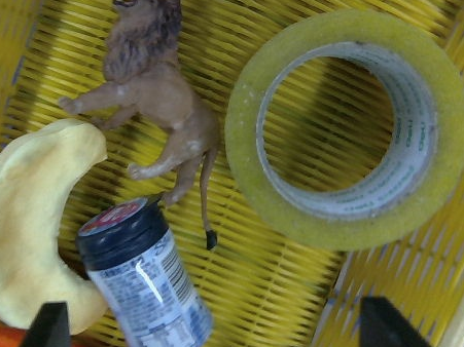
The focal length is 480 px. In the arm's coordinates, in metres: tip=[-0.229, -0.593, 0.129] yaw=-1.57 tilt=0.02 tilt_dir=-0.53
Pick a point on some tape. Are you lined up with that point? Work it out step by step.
Tape: at (403, 191)
Spot straight below the gripper: (195, 219)
Error right in the image ≈ 0.096 m
Error up in the image ≈ 0.025 m
Image right, in the arm's axes = (cos(yaw), sin(yaw)) = (cos(-1.57), sin(-1.57)) = (0.001, -1.000)
Image up, in the arm's axes = (-sin(yaw), cos(yaw)) = (1.000, 0.001)
Move = error right × image right + error up × image up = 0.096 × (0.001, -1.000) + 0.025 × (1.000, 0.001) = (0.025, -0.096) m
New position = tip + move = (-0.229, -0.593) + (0.025, -0.096) = (-0.204, -0.689) m
Length of the move = √(0.025² + (-0.096)²) = 0.099 m
Lined up (within 0.02 m)? 0.099 ≥ 0.02, so no
